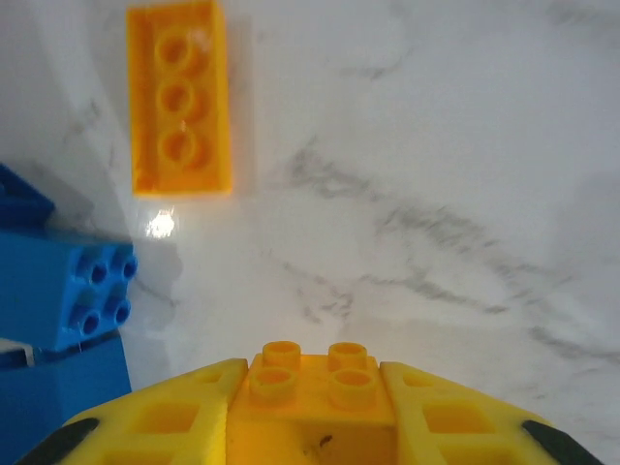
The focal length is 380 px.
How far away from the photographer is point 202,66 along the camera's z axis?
0.124 meters

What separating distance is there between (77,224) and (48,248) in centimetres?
3.6

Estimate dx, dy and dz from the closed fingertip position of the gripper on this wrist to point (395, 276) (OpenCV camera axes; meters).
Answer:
(0.028, -0.022, 0.035)

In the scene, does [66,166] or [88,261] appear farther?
[66,166]

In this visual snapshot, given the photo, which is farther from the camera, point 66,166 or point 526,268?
point 66,166

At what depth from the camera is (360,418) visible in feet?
0.229

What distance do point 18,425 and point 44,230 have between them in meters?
0.065

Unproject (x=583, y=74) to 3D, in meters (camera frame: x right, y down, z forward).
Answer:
(0.087, -0.052, 0.120)

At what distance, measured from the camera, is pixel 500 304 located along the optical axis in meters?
0.124

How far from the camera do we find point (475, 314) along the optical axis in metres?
0.125

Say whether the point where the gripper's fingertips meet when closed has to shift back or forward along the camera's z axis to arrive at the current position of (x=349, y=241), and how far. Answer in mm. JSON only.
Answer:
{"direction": "forward", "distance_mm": 37}

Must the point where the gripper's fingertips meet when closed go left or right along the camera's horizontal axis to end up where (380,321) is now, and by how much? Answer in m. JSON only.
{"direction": "right", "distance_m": 0.023}

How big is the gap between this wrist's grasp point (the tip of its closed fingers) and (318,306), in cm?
4.1

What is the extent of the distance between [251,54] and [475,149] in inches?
3.30

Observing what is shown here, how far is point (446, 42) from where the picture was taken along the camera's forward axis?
0.126 meters

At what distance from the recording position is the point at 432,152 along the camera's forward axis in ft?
0.416

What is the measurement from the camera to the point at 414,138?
12.7 centimetres

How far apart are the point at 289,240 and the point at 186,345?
0.177 feet

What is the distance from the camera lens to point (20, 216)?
131 millimetres

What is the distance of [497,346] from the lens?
0.408 feet

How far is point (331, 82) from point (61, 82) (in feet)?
0.340

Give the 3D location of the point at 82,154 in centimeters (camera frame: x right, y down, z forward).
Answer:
(-8.6, -3.1, 14.3)

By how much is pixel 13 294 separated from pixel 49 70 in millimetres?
88

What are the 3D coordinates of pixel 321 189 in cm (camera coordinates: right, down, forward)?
(0.4, -1.6, 13.2)
